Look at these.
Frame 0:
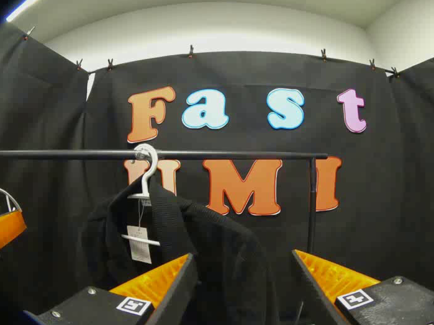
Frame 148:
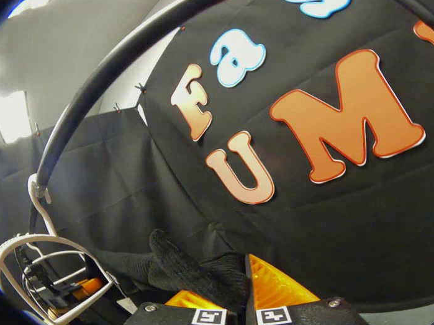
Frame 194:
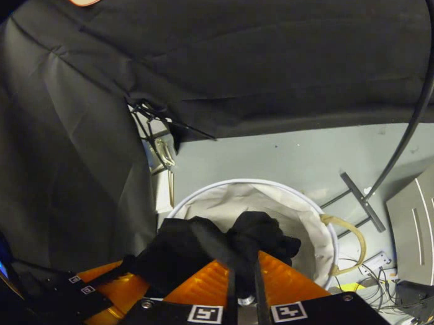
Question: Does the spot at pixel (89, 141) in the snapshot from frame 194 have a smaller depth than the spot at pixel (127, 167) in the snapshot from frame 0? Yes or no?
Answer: Yes

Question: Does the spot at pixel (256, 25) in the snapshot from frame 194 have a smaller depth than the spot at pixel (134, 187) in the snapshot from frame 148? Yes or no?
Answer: Yes

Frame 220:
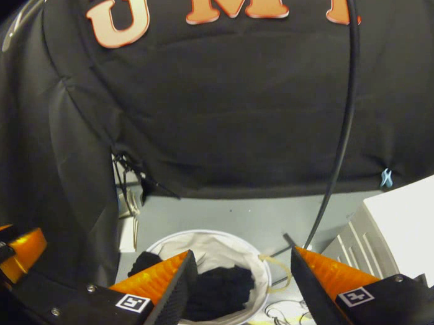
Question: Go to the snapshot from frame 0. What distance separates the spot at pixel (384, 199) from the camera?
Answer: 0.844m

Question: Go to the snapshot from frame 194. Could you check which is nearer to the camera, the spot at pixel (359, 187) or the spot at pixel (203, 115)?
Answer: The spot at pixel (359, 187)

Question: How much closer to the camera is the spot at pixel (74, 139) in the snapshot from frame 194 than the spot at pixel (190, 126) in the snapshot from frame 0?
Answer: 0.240m

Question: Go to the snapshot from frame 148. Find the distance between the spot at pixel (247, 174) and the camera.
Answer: 0.768m

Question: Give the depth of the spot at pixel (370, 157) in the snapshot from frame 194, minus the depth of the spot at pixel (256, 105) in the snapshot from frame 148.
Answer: 0.129m

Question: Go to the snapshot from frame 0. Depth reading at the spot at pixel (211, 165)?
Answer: 0.966m

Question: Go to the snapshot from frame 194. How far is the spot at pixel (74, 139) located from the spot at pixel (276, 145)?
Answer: 1.047m

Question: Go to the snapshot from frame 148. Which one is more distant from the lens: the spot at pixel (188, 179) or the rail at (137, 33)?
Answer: The spot at pixel (188, 179)

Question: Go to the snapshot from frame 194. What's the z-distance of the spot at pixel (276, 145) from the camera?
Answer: 1.039m

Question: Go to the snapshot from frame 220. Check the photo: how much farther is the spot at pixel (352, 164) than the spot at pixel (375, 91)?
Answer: 0.322m

